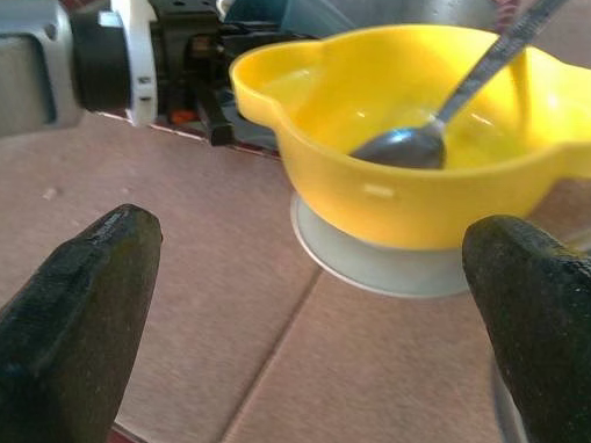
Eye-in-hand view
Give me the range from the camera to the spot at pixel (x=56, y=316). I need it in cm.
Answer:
Approximately 6.0 cm.
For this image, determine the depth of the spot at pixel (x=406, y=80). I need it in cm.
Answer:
I'd say 21.2 cm.
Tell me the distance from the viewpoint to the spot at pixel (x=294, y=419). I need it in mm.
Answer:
It's 154 mm away.
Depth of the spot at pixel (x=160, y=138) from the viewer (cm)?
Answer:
Its depth is about 26.9 cm.
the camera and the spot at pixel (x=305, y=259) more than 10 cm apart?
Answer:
yep
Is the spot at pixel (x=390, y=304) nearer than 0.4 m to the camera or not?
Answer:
yep
